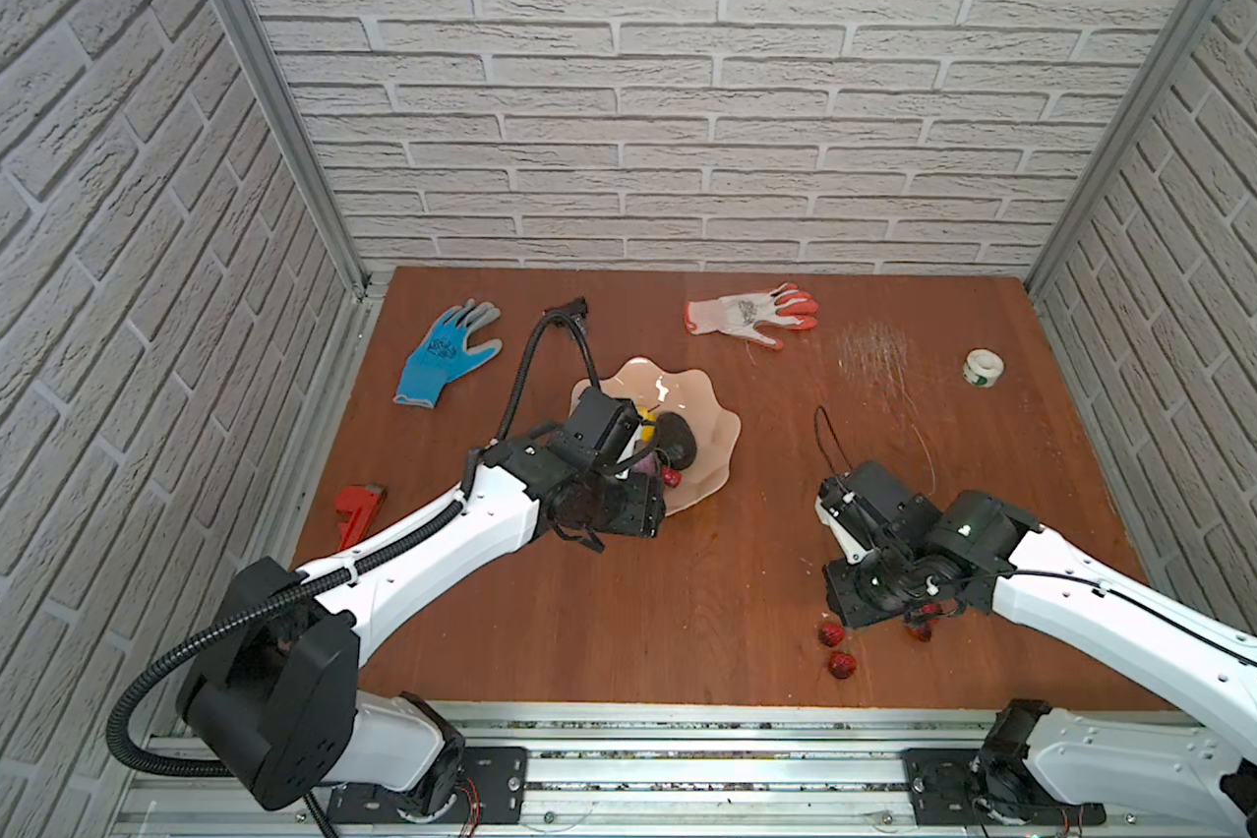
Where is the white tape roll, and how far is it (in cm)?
(984, 368), 110.1 cm
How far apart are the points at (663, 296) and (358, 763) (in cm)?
83.5
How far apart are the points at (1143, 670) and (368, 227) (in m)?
1.166
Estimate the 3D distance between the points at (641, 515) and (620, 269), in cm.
61.3
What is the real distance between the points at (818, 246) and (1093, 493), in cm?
56.4
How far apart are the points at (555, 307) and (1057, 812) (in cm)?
91.6
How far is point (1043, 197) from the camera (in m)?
1.163
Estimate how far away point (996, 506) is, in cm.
56.7
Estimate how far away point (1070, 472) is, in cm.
101.8
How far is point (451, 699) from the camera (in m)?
0.815
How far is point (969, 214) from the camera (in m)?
1.200
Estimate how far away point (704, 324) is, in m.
1.173
